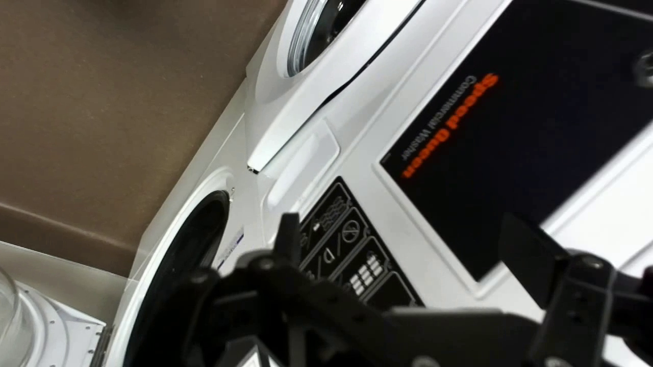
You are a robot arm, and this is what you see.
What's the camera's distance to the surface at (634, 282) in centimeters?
11.5
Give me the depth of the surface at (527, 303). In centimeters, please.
19.6
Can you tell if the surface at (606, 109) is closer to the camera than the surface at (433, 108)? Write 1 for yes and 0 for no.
1
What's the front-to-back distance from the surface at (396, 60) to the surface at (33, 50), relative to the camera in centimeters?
54.2
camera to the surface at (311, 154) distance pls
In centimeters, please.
44.4
